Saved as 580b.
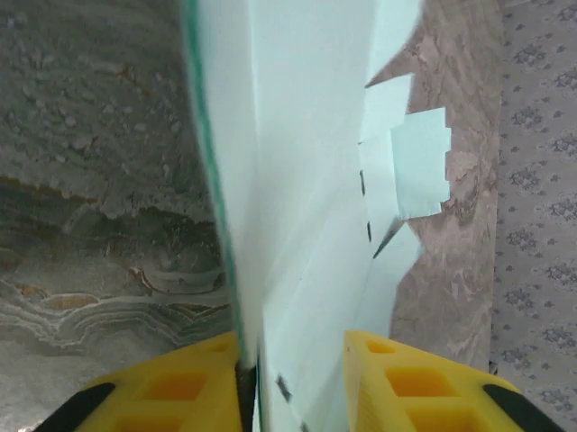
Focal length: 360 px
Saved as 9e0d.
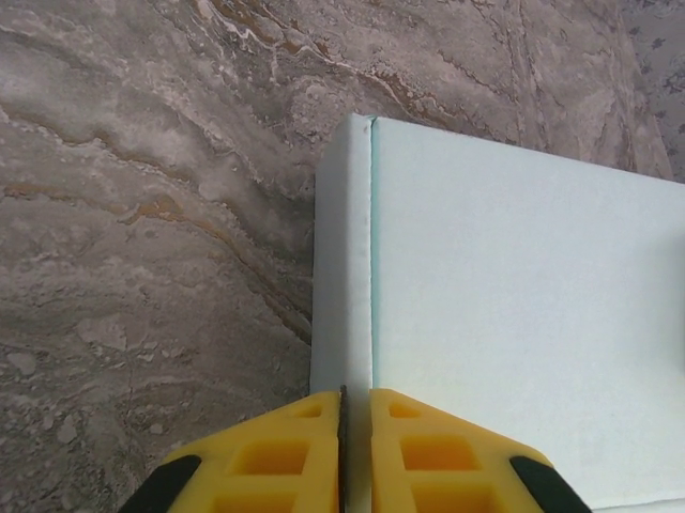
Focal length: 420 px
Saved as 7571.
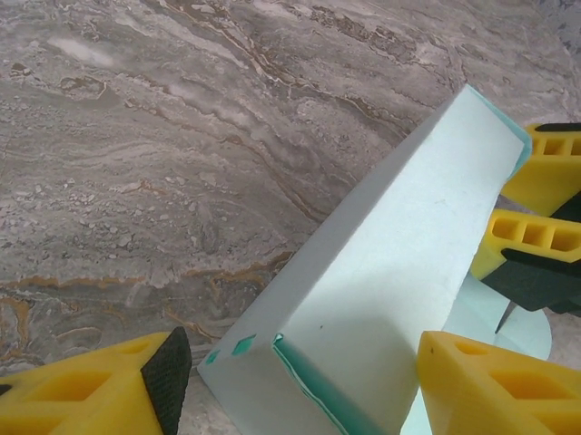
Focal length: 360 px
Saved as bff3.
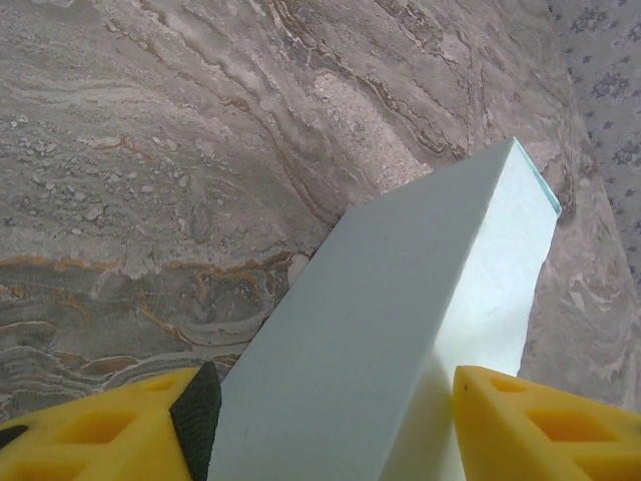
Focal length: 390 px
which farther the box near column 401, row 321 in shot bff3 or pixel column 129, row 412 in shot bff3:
The box near column 401, row 321 in shot bff3.
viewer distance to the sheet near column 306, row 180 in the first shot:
214 millimetres.
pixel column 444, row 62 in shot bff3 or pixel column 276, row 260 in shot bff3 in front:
Pixel column 276, row 260 in shot bff3.
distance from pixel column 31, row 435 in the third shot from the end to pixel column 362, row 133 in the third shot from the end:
99 millimetres.
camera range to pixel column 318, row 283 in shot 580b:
228 millimetres.
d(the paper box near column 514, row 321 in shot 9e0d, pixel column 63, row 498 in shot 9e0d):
113 millimetres.
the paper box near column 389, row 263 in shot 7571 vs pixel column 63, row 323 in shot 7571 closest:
The paper box near column 389, row 263 in shot 7571.
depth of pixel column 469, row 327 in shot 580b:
525 millimetres.
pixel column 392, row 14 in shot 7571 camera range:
370 millimetres.
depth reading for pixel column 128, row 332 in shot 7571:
157 millimetres.
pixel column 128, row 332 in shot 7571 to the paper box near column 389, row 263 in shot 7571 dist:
121 millimetres.
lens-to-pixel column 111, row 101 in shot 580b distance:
130 millimetres.
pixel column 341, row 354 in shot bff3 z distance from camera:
117 millimetres.
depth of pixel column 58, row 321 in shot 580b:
120 millimetres.
